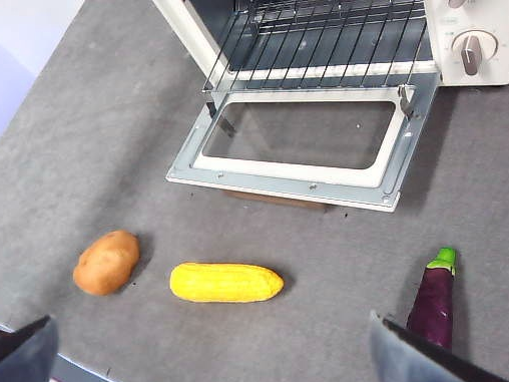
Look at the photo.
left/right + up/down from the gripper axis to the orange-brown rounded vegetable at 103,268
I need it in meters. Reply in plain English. To center the orange-brown rounded vegetable at 103,268 on the tool axis, the gripper moves 0.141 m to the left and 0.161 m down.
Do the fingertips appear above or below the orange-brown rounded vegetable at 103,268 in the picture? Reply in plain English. In the picture, the fingertips are below the orange-brown rounded vegetable at 103,268.
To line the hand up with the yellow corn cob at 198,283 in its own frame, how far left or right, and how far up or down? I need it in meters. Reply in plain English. In the end effector's frame, pointing the fingers straight at the yellow corn cob at 198,283 calls for a shift of 0.021 m to the left and 0.147 m down.
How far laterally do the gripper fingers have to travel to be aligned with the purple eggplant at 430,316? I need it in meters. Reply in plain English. Seen from the wrist camera, the purple eggplant at 430,316 is offset from the fingertips by 0.170 m to the right.
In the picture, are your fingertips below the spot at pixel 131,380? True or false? False.
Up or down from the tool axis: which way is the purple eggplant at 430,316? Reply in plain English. In the gripper's own frame, the vertical direction toward the purple eggplant at 430,316 is down.
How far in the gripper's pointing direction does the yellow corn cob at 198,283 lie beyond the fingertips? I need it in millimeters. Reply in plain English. Only counting the approach direction, the yellow corn cob at 198,283 is forward of the fingertip plane by 320 mm.
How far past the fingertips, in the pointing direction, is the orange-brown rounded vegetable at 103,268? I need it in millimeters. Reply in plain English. In the gripper's forward direction, the gap from the tips to the orange-brown rounded vegetable at 103,268 measures 389 mm.
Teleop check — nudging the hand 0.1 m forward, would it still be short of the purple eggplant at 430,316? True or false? True.
